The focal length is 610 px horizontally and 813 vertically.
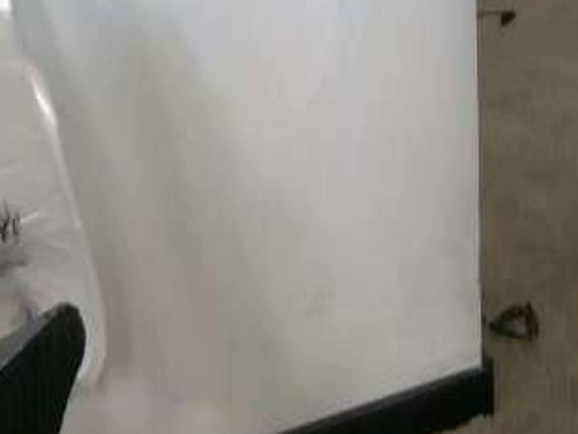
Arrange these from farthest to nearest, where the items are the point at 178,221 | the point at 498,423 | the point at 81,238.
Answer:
the point at 498,423, the point at 178,221, the point at 81,238

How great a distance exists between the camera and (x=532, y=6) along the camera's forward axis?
2.12 m

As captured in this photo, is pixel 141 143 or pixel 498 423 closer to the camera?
pixel 141 143

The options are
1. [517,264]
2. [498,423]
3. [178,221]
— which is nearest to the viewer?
[178,221]

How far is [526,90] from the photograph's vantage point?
1.50 meters

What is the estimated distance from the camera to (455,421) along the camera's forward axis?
26.93 inches

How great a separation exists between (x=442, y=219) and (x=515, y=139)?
76.0cm

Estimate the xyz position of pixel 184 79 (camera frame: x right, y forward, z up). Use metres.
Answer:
(-0.090, 0.527, 0.086)

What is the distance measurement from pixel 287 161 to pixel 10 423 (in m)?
0.48

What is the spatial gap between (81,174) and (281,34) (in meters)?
0.20

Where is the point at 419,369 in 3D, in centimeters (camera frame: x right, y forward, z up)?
(14.4, 66.1, -12.6)

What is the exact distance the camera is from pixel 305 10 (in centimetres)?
53.3

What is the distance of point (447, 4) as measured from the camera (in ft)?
1.82

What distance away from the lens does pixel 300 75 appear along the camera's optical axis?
1.792ft

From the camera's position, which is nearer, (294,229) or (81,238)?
(81,238)

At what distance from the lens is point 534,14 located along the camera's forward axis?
2.03 meters

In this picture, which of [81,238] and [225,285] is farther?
[225,285]

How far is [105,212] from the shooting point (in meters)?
0.54

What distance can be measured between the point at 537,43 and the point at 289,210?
4.735 ft

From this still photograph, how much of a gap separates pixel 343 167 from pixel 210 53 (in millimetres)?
145

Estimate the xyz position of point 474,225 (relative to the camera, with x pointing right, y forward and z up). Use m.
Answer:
(0.188, 0.624, -0.008)

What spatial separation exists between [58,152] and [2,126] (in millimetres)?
42

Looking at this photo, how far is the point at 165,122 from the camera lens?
0.53m
